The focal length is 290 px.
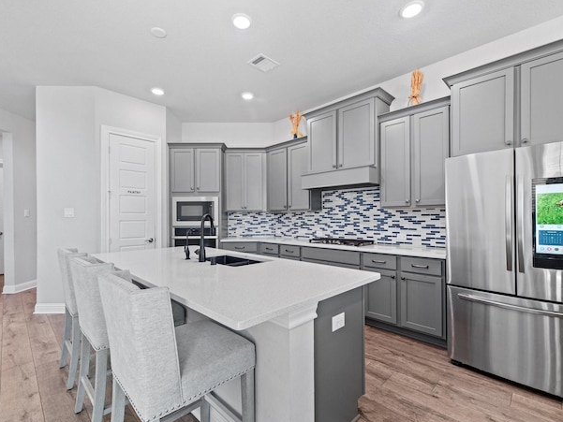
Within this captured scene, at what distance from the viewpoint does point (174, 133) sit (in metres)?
4.84

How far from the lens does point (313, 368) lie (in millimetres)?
1321

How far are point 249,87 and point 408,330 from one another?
3427mm

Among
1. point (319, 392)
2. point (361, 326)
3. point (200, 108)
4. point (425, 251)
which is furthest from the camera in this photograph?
point (200, 108)

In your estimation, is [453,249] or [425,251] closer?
[453,249]

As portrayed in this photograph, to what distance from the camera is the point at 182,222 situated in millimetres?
4536

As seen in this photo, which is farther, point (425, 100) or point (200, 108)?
point (200, 108)

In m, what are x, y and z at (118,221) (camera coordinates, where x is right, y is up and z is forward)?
(-2.21, -0.14, 3.90)

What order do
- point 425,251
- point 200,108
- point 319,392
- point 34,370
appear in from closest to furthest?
point 319,392 < point 34,370 < point 425,251 < point 200,108

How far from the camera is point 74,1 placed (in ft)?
7.33

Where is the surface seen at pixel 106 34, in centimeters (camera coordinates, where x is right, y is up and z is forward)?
(-159, 161, 264)

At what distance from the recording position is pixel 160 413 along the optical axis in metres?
1.05

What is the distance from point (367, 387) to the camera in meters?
2.06

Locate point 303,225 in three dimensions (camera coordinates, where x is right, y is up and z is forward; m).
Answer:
(0.35, -0.25, 4.71)

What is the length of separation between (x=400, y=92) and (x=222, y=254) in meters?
2.83

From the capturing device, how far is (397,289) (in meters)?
2.94

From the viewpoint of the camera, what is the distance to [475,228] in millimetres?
2265

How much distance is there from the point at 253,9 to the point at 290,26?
1.22 feet

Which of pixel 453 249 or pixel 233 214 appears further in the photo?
pixel 233 214

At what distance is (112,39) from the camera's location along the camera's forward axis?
2.73 meters

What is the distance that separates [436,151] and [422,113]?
0.43 m

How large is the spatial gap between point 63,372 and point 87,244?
1893 millimetres

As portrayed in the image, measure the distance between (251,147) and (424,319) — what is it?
3676 mm
